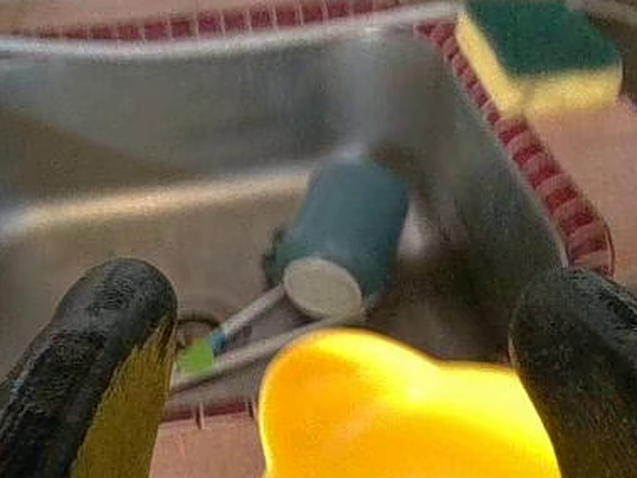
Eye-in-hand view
1. Find which of the spot at (548, 152) and the spot at (105, 154) lies farther from the camera.
Farther: the spot at (105, 154)
2. Looking at this photo, what's the depth of the spot at (498, 233)?
Approximately 39.2 centimetres.
3. The spot at (404, 416) vs the spot at (607, 416), which is nearer the lens?
Should be the spot at (607, 416).
4. What's the camera depth reading for the spot at (293, 366)?
18.8 centimetres or so.
5. Judging from the image, how far is the spot at (498, 233) from the spot at (404, 416)?
The distance is about 22.4 centimetres.
